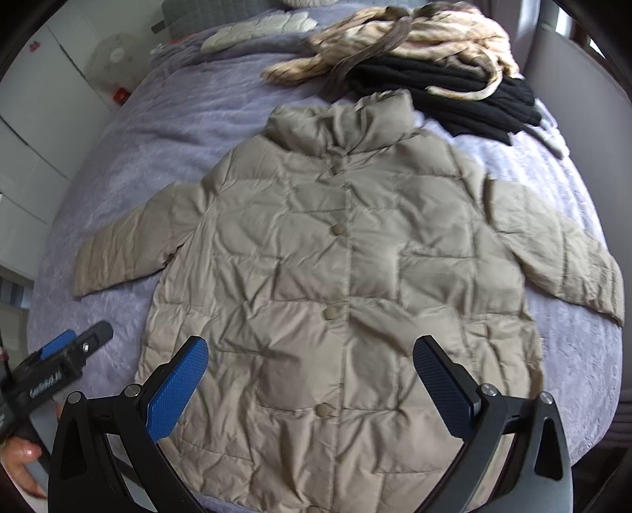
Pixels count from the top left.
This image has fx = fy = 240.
Query: Say the depth of the beige quilted puffer jacket at 343,284. Answer in a sentence.
Result: The beige quilted puffer jacket at 343,284 sits about 0.280 m away.
Query: Is the distance from the camera to the folded black knit garment at 444,102 greater than the distance to the lilac plush bedspread at 166,130?
Result: No
Query: Need depth of point 413,141 from the camera. Tell me briefly.
Result: Somewhere near 0.314 m.
Query: distance between the lilac plush bedspread at 166,130 and the beige quilted puffer jacket at 343,284? Answer in a sentence.
Result: It's about 0.666 m.
Query: Which of the two, point 210,394 or point 162,117, is further from the camera? Tell me briefly.
Result: Point 162,117, by depth.
